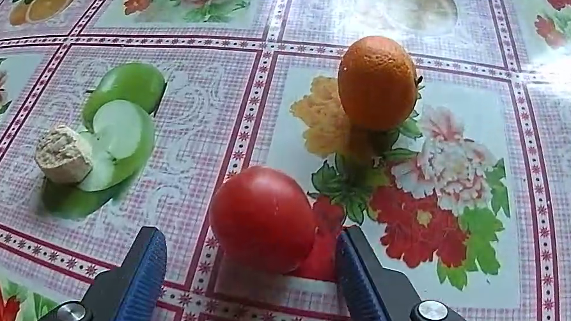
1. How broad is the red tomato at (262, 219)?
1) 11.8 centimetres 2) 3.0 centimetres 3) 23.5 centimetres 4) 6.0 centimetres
2
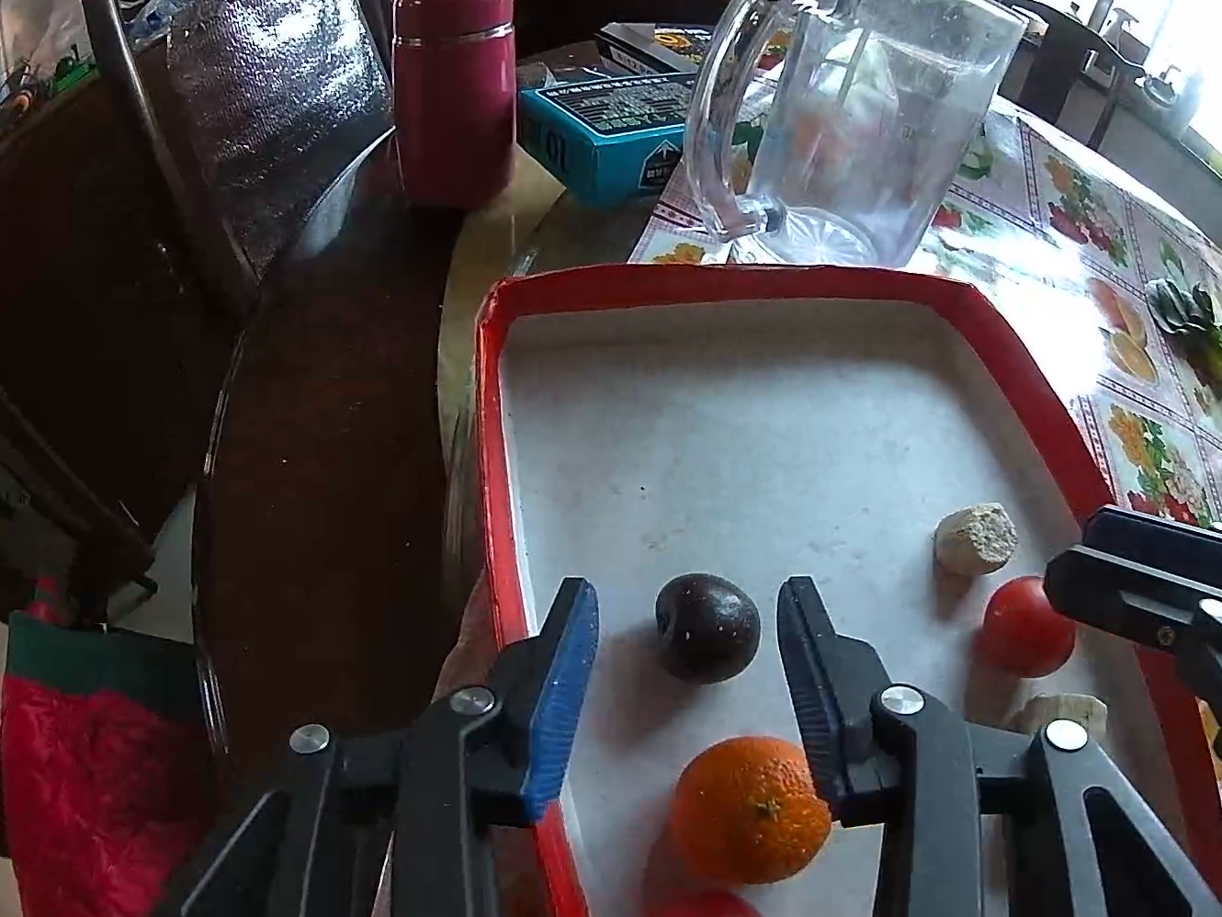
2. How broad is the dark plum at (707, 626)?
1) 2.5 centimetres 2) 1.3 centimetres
1
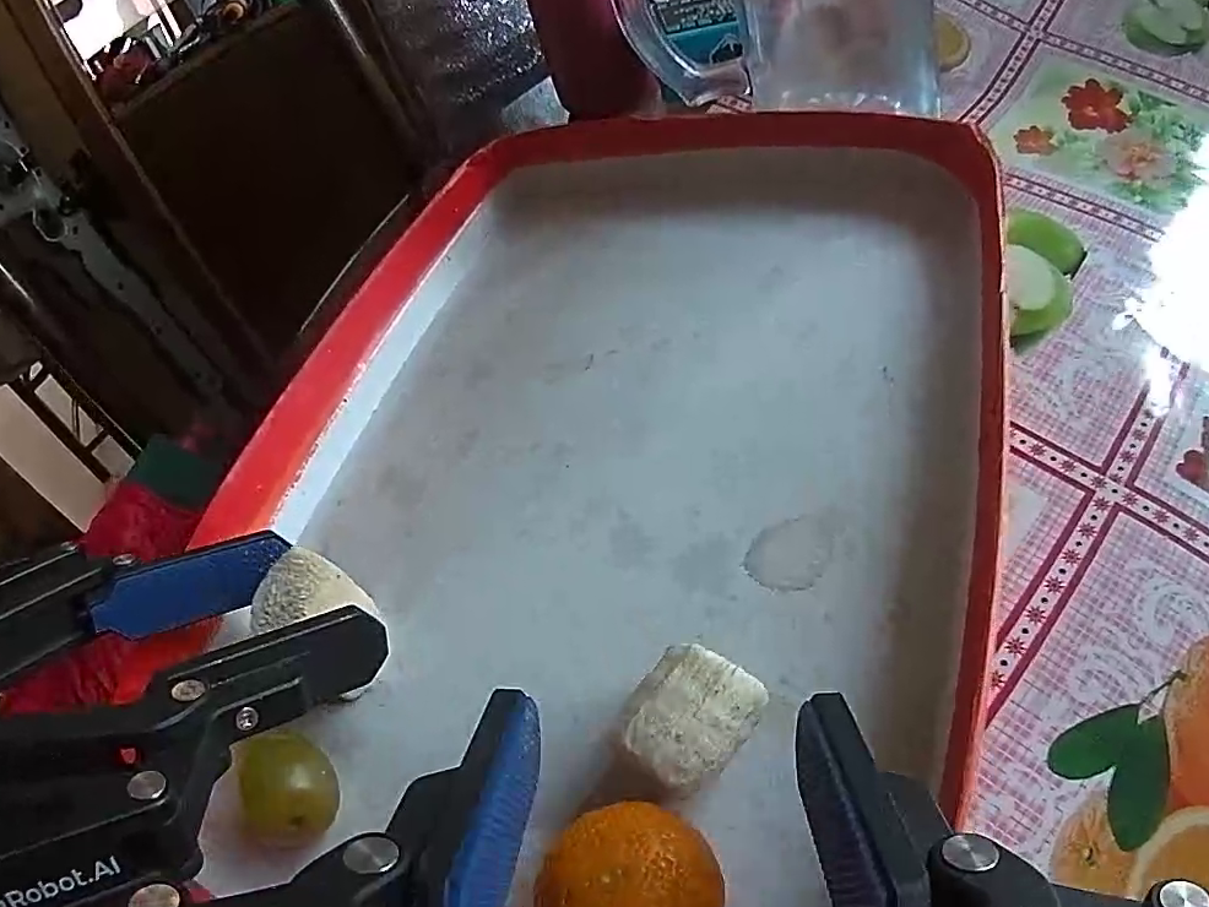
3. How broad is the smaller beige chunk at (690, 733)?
2.3 centimetres.
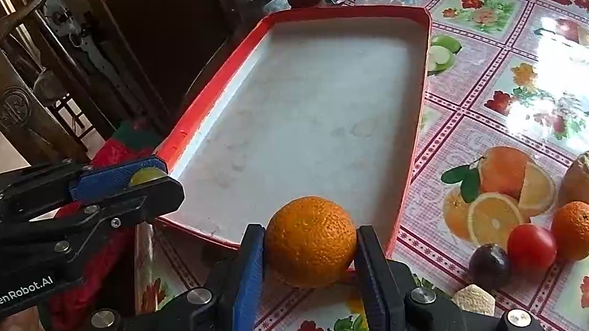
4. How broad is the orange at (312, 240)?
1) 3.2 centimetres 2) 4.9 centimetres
1
